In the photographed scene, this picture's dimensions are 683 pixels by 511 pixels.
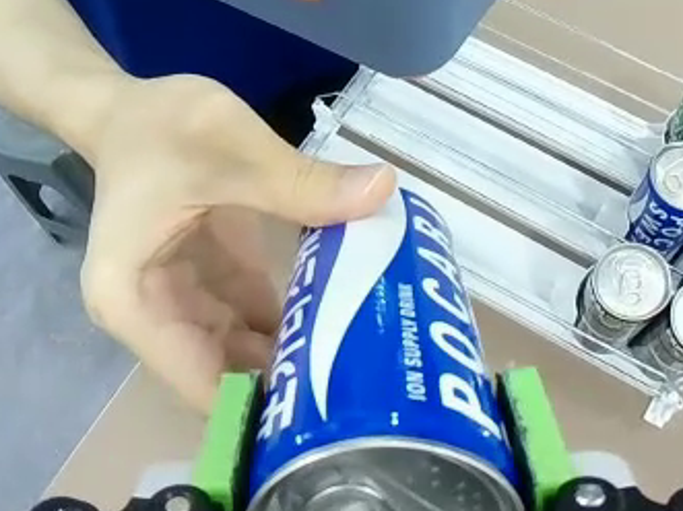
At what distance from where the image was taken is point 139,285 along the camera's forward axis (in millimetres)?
222

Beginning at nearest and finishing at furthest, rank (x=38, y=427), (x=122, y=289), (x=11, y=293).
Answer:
(x=122, y=289), (x=38, y=427), (x=11, y=293)

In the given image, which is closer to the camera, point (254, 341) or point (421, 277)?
point (421, 277)

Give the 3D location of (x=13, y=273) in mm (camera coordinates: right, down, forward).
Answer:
(-780, 55, 1657)

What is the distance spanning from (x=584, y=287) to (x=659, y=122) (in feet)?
0.719

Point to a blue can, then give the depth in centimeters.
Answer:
(378, 367), 13.0 centimeters

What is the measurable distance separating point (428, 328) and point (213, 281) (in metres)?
0.132

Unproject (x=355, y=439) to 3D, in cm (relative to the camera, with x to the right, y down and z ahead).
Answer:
(0.2, 2.8, 11.2)

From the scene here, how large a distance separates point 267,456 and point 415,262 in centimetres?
6.6

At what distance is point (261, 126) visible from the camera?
0.769 feet

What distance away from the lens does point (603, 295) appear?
44.9 cm

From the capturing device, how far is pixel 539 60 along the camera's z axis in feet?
2.118

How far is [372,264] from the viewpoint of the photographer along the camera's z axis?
6.64 inches

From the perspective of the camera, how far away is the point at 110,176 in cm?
23.7

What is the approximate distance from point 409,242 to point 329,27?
20.3 cm

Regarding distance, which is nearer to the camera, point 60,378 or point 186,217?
point 186,217

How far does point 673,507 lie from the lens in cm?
10.0

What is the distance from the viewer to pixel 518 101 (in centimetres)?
63.0
